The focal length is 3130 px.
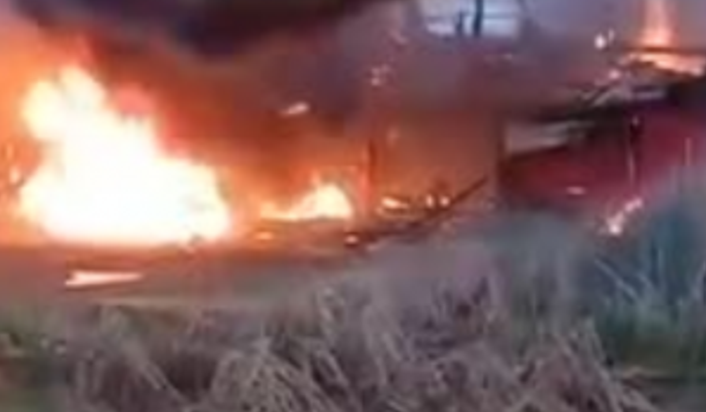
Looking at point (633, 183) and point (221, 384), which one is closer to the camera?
point (221, 384)

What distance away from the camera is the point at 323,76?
21270mm

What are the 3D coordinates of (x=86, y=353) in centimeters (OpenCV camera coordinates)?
(-110, 61, 1300)

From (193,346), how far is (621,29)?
830cm

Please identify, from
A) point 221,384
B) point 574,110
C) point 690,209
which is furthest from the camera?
point 574,110

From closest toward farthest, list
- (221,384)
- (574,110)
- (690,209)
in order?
1. (221,384)
2. (690,209)
3. (574,110)

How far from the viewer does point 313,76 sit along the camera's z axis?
2127cm

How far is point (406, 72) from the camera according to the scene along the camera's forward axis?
21092mm

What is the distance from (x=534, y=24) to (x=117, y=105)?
3.20m

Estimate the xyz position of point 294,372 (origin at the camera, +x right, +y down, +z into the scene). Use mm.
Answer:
(-235, 675, 12677)

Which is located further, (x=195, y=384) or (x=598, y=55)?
(x=598, y=55)

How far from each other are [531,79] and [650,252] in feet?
14.4

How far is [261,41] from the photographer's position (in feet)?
69.3

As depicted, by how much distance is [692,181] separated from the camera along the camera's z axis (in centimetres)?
1892

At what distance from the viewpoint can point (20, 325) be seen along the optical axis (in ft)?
44.9

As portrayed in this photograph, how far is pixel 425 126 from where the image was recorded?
21.1 meters

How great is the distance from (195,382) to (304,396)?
0.60 m

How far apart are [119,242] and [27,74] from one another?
1445 millimetres

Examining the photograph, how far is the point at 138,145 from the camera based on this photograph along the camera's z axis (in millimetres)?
22373

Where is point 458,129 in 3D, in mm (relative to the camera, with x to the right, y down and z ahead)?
(709, -518, 21034)

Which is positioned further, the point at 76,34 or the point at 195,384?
the point at 76,34

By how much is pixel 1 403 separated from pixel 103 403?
0.42 meters

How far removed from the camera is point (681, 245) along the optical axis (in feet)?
55.3
